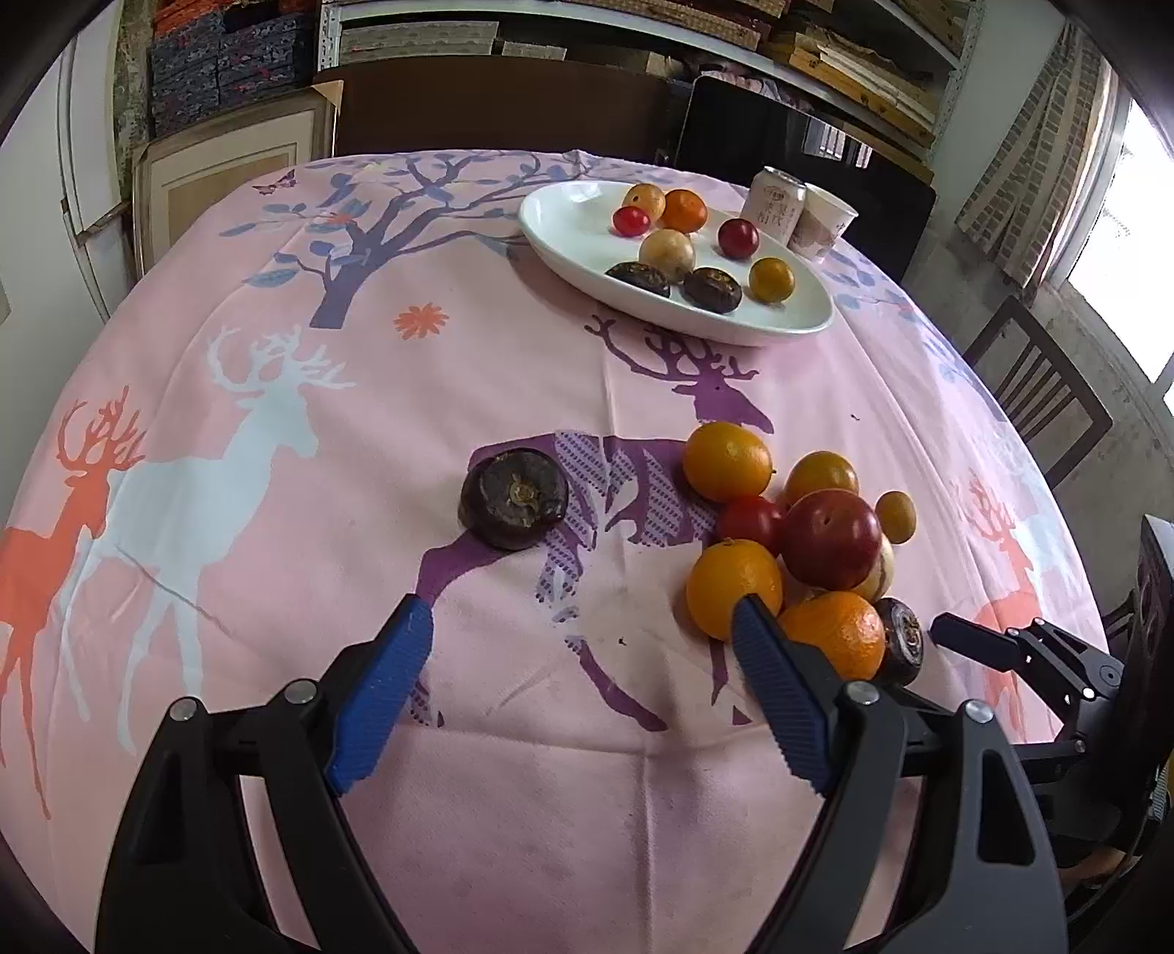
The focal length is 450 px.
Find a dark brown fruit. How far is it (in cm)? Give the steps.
Location: (515, 494)
Edge pixels: (475, 535), (551, 459)
Apparent size = sqrt((551 - 475)^2 + (535 - 459)^2) = 107 px
Actual size ≈ 4.1 cm
Depth = focal length * actual size / apparent size = 450 * 4.1 / 107 = 17.2 cm
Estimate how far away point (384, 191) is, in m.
0.34
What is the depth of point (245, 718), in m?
0.07
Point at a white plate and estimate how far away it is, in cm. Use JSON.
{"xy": [564, 220], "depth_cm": 32.9}
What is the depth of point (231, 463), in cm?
15.9
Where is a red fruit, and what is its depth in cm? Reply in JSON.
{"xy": [829, 548], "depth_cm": 14.3}
